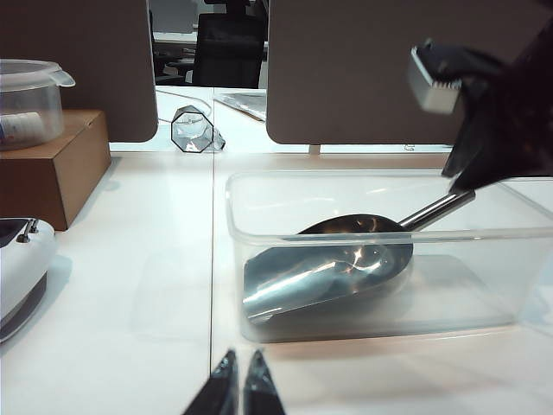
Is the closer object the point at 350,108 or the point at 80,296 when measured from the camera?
the point at 80,296

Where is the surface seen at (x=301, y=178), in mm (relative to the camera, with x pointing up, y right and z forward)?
(31, 19, 407)

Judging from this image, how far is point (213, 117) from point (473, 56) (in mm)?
782

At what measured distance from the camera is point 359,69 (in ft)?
2.34

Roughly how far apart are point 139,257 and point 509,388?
1.190 ft

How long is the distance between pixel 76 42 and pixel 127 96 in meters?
0.10

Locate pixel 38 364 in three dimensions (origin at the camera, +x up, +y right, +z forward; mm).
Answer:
(-117, -184, 295)

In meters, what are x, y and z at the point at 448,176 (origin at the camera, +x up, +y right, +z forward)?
(0.031, 0.162, 0.385)

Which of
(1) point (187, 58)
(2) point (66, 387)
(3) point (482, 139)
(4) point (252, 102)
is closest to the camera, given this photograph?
(2) point (66, 387)

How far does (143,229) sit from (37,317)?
0.538 ft

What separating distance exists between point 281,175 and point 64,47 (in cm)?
45.5

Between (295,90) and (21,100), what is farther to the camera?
(295,90)

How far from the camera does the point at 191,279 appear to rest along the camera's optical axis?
0.40 meters

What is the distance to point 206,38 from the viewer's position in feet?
7.26

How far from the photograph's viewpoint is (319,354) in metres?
0.32

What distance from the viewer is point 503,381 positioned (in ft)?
1.00

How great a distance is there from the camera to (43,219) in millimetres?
457

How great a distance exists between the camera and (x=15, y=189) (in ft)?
1.43

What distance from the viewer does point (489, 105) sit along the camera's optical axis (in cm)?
31.8

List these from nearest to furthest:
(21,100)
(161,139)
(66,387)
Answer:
1. (66,387)
2. (21,100)
3. (161,139)

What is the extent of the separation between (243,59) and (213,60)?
0.17 m

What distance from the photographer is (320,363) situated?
1.023ft

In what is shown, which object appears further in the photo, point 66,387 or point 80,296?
point 80,296
